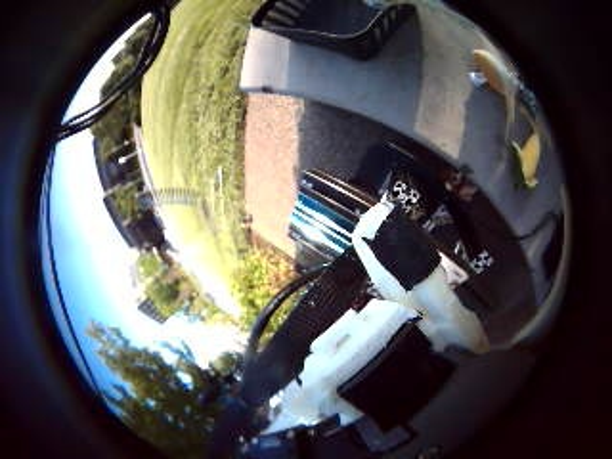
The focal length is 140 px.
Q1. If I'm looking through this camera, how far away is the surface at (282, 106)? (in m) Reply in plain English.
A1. Depth: 0.86 m.

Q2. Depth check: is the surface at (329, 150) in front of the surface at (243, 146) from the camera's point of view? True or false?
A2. True.

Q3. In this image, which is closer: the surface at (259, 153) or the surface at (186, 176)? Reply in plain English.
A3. Pretty sure it's the surface at (259, 153).

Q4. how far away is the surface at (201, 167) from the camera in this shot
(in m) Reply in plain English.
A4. Approximately 1.90 m.

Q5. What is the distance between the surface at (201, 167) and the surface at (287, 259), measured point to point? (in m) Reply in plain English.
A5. They're about 1.97 m apart.

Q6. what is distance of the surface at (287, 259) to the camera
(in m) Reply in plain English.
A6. About 1.89 m.

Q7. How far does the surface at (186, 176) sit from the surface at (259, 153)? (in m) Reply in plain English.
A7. Close to 2.55 m.

